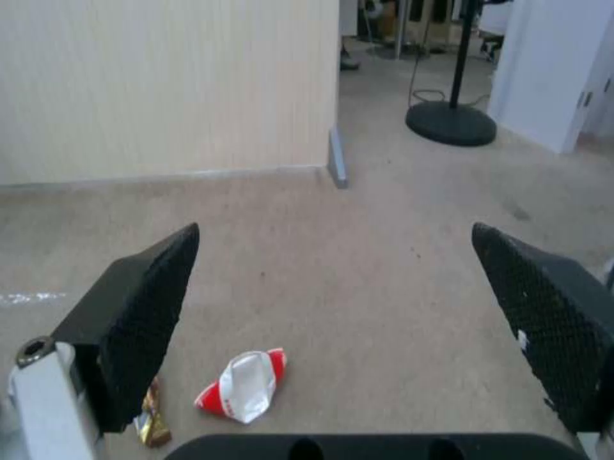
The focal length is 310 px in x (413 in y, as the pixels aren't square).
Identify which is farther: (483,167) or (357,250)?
(483,167)

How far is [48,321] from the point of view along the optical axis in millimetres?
640

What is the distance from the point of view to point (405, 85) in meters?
2.054

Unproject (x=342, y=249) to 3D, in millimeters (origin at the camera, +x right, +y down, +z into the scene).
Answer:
(90, 40, 825)

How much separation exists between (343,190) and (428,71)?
177.8cm

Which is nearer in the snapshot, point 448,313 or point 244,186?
point 448,313

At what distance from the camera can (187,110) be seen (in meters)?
1.021

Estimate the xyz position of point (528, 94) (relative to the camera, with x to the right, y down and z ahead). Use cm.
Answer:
(101.4, -46.6, 143.3)

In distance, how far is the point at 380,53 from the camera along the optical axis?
108.94 inches

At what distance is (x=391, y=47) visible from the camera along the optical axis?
2.977 metres

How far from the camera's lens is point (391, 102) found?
1757 millimetres

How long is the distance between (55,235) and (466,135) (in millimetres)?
1509

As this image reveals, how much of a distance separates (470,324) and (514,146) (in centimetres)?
102.2

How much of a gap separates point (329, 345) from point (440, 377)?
0.206 metres

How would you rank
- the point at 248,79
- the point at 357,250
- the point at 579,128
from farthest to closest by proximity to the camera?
the point at 579,128 → the point at 248,79 → the point at 357,250

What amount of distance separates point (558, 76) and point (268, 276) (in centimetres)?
140.1

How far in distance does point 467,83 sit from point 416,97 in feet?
2.100

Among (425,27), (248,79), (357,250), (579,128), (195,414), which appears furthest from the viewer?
(425,27)

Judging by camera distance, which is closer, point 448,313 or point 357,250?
point 448,313

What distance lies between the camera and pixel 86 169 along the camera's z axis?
1.054m

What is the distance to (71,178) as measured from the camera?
1063 millimetres

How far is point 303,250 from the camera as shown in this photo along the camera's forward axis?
81.8 cm

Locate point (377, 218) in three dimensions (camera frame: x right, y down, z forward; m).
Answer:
(0.203, -0.022, 0.927)
